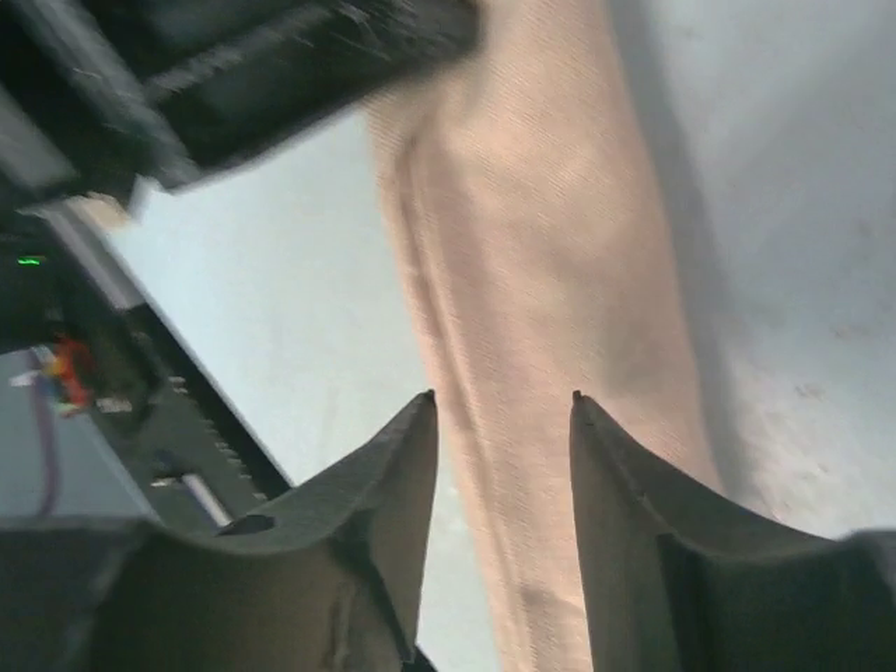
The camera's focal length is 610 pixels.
jaw tip to the cloth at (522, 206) distance (inches) = 2.5
